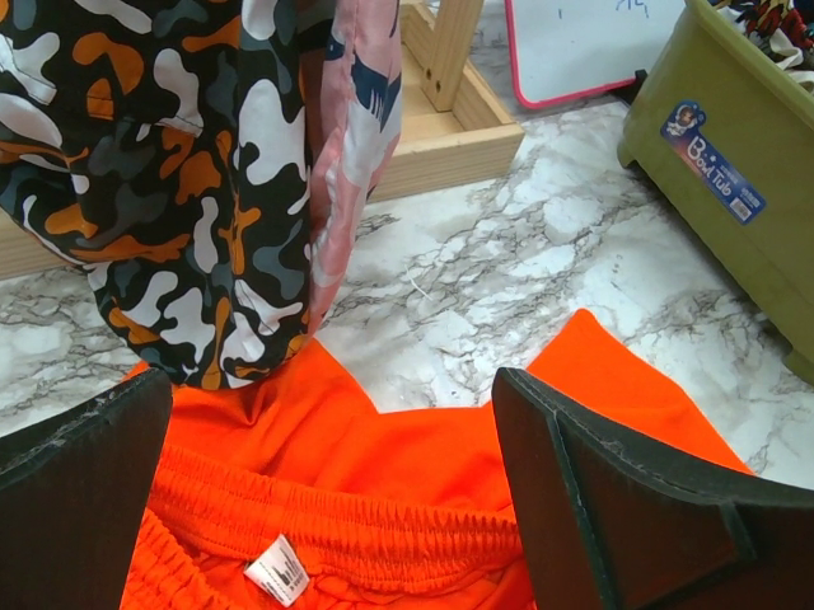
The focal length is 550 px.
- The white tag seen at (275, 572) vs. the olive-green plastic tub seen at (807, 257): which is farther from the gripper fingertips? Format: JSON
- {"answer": "olive-green plastic tub"}
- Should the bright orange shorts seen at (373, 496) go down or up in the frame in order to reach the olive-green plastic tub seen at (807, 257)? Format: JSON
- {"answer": "up"}
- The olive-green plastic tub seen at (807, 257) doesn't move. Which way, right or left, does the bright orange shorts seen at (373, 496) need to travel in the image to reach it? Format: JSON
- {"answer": "right"}
